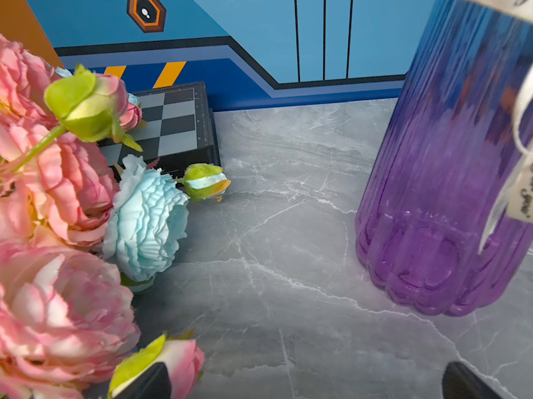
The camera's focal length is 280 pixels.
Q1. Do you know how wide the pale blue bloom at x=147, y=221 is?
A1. 4.8 cm

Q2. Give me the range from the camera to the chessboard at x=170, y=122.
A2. 30.6 cm

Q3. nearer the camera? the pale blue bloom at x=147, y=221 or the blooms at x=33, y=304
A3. the blooms

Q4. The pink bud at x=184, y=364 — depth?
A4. 10.7 cm

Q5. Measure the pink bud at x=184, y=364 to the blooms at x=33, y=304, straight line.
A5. 6.0 cm

